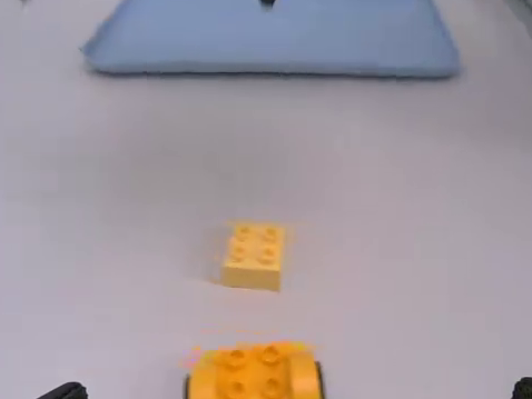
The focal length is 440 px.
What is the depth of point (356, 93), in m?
0.410
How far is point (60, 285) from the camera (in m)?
0.256
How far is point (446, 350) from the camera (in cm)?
23.2
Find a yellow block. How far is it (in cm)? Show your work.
Location: (253, 259)
Opposite edges: (249, 288), (255, 225)
Size in pixels = √((255 − 249)² + (288 − 225)²) = 63 px
True size ≈ 3.9 cm
Depth = focal length × true size / size in pixels = 440 × 3.9 / 63 = 27.2 cm
